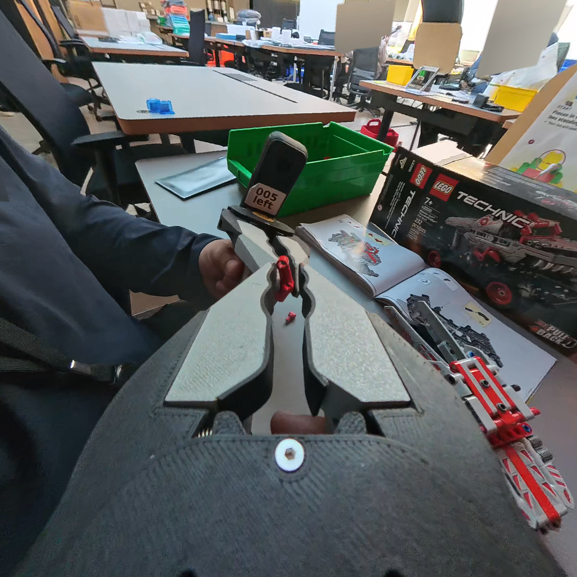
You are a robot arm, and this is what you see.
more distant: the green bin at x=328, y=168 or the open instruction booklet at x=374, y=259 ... the green bin
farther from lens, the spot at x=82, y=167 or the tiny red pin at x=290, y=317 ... the spot at x=82, y=167
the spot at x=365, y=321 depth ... 0.091 metres
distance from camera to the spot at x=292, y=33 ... 2.736 metres
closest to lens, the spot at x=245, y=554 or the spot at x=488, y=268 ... the spot at x=245, y=554
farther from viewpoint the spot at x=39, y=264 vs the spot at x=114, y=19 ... the spot at x=114, y=19
